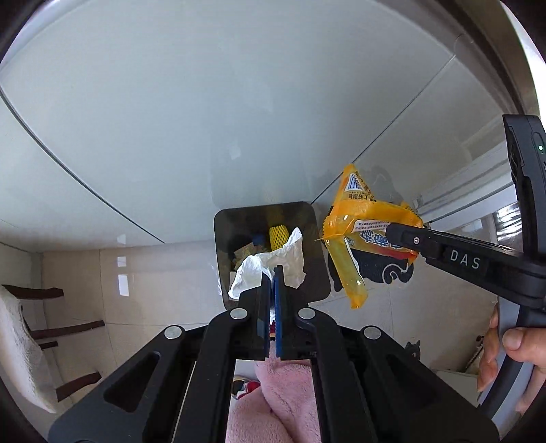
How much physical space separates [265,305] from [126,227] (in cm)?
43.1

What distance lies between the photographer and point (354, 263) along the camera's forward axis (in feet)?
0.542

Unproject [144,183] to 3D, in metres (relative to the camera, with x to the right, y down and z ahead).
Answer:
(-0.167, -0.047, 0.234)

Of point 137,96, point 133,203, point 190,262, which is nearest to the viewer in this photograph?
point 137,96

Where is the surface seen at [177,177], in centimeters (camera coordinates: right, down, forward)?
(-12.0, -5.2, 24.2)

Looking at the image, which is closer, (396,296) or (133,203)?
(133,203)

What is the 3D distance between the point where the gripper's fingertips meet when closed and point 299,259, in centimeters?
2.6

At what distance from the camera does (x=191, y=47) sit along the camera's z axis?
87 mm

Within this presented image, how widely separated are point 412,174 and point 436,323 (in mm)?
1017

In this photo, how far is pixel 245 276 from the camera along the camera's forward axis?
0.425 feet

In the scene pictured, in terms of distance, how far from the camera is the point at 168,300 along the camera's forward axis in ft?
2.043

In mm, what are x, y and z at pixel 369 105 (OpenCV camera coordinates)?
(90, -107, 161)

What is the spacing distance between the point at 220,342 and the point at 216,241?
0.998 feet

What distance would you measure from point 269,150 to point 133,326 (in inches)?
30.08

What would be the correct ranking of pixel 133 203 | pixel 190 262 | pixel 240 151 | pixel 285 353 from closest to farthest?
pixel 285 353
pixel 240 151
pixel 133 203
pixel 190 262

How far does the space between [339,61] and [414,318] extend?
110.6 centimetres

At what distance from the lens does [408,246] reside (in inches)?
5.35

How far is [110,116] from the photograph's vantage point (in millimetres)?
115

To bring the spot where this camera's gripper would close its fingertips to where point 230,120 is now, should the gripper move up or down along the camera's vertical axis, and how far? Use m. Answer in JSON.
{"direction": "up", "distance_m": 0.120}

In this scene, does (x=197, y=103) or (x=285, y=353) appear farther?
(x=197, y=103)

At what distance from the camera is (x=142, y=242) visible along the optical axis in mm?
534

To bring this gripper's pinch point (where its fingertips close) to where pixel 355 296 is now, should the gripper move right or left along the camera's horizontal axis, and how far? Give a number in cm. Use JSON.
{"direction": "right", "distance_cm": 7.2}

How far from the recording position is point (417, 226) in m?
0.149

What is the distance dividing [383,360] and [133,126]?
0.218 meters

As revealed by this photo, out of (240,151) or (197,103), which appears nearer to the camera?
(197,103)

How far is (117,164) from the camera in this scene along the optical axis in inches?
7.01

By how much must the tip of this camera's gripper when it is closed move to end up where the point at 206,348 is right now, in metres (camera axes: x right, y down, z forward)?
(-0.022, 0.008, -0.074)
